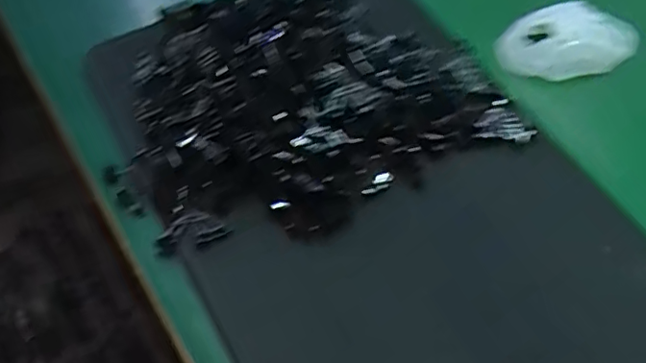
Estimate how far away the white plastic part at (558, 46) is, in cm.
51.5
